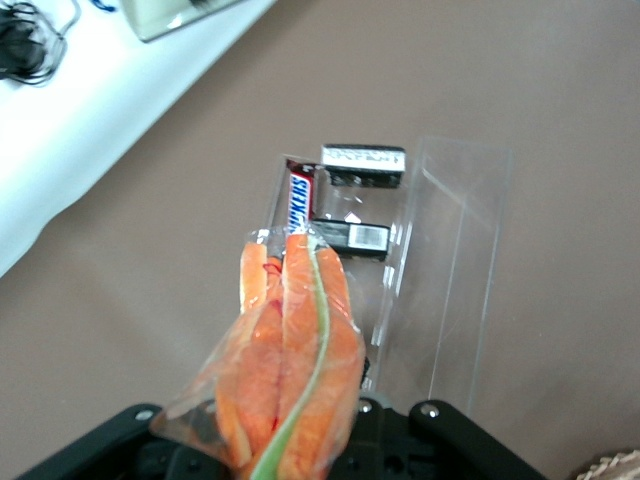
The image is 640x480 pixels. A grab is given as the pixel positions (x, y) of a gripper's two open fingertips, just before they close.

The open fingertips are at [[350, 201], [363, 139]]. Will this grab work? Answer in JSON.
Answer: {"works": true}

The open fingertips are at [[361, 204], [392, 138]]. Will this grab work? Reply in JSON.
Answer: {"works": true}

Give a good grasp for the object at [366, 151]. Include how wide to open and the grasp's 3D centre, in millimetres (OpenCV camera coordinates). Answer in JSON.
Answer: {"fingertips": [[320, 183], [410, 157]], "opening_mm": 89, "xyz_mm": [39, -68, 374]}

